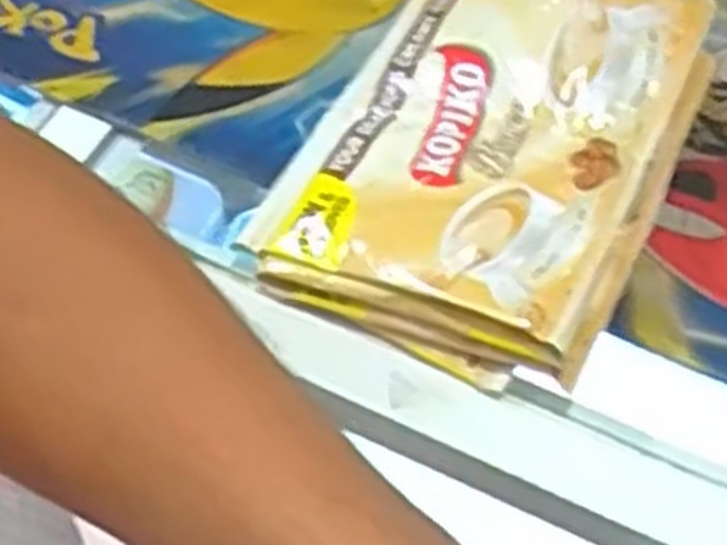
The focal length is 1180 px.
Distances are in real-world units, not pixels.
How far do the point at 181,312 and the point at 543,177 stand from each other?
0.17 metres

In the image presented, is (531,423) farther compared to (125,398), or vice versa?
(531,423)

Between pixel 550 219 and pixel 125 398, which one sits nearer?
pixel 125 398

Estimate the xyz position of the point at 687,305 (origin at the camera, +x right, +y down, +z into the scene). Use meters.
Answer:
(0.118, 0.012, 0.435)

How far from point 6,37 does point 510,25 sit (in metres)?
0.21

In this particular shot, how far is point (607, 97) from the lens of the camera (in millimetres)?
434

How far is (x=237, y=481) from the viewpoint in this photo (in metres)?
0.28

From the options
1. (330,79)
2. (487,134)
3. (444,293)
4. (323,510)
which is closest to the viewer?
(323,510)

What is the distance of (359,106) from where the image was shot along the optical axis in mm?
460

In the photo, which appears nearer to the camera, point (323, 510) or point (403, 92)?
point (323, 510)

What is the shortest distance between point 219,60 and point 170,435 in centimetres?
25.0

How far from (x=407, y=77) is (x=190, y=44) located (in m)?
0.10

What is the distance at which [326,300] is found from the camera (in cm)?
42.4

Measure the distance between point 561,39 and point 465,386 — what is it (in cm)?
13.9

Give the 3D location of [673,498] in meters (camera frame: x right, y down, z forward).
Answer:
(0.105, 0.077, 0.408)

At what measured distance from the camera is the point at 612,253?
416mm

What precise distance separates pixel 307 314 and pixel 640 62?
15.3 cm

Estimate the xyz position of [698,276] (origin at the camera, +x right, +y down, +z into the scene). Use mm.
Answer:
(123, 1, 443)

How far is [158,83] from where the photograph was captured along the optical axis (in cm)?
49.2

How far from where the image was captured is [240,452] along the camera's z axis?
0.921ft

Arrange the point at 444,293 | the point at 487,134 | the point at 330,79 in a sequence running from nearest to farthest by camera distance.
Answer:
1. the point at 444,293
2. the point at 487,134
3. the point at 330,79

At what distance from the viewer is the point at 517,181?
42.6cm

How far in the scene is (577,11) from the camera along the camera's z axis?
45.3 cm
